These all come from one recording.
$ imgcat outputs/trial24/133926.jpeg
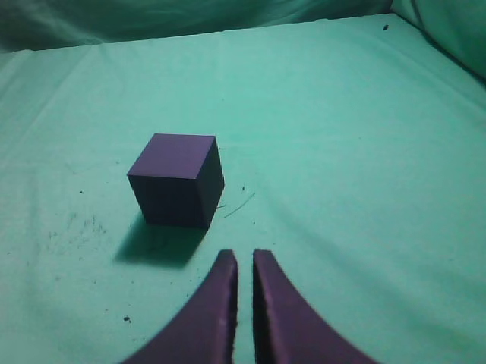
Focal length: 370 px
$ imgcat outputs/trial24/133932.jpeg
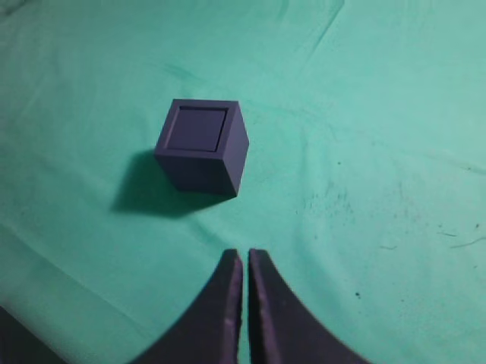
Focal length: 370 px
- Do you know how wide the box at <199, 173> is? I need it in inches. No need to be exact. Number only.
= 4
